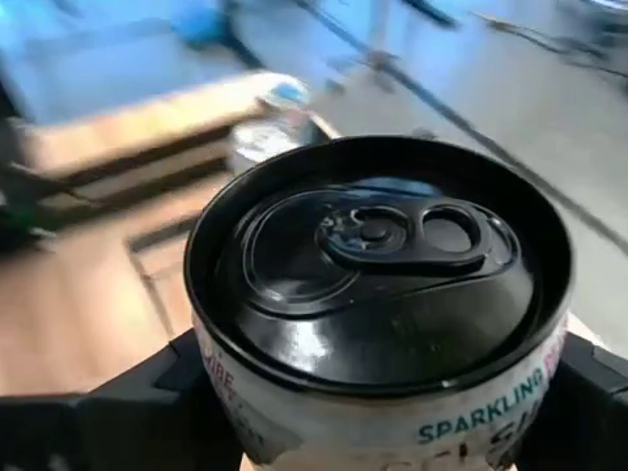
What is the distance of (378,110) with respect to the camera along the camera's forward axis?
2080mm

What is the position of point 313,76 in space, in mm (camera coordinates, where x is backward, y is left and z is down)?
(-2243, 0, -841)

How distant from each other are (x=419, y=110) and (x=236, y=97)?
5.466 ft

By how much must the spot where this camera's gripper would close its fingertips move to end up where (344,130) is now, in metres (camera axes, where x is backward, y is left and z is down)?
(-1.859, -0.129, -0.508)

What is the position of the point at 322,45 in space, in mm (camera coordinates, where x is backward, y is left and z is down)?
(-2463, -53, -1108)

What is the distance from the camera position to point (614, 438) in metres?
0.055

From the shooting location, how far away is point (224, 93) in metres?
0.623

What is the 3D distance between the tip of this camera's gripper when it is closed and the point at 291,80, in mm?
336

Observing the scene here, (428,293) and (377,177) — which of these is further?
(377,177)

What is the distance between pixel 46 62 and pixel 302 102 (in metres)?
2.423

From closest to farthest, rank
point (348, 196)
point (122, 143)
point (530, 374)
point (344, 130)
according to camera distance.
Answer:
point (530, 374), point (348, 196), point (122, 143), point (344, 130)

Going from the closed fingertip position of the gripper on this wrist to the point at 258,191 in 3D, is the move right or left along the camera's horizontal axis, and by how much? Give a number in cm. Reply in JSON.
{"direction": "left", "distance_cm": 2.8}

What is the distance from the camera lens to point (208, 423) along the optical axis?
0.212ft

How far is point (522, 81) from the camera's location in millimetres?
2311

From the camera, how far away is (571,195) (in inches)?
68.18

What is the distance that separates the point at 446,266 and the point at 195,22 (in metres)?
2.798

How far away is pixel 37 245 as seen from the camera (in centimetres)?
43.5

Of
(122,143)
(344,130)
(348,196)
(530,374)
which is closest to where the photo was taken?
(530,374)

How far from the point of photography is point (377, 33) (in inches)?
99.99

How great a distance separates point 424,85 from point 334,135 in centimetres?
190.5

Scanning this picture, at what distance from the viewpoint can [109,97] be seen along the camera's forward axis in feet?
6.755

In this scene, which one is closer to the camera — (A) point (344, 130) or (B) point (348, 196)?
(B) point (348, 196)

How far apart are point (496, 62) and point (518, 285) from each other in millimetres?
2794

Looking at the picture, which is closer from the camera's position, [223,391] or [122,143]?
[223,391]

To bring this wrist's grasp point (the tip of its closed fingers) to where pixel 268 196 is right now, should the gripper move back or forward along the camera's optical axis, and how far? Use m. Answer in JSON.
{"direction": "back", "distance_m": 0.023}

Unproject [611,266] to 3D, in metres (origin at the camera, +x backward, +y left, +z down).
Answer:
(-1.494, -1.098, 0.113)

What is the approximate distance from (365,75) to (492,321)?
2414 mm
